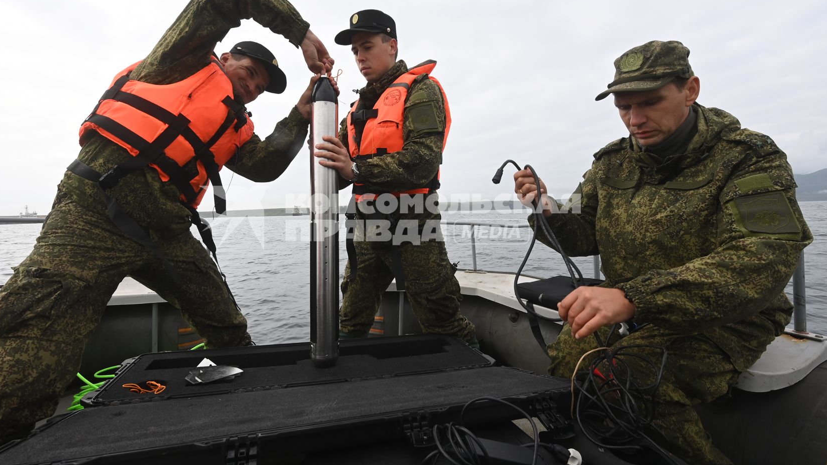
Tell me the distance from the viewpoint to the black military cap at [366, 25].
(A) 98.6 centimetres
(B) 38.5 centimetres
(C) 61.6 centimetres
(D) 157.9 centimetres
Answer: (D)
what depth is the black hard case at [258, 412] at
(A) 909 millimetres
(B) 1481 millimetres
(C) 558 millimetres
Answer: (A)
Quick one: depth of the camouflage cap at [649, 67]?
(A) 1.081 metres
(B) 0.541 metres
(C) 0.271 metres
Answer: (A)
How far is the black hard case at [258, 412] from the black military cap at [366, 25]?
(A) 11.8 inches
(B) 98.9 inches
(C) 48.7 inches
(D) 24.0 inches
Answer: (C)
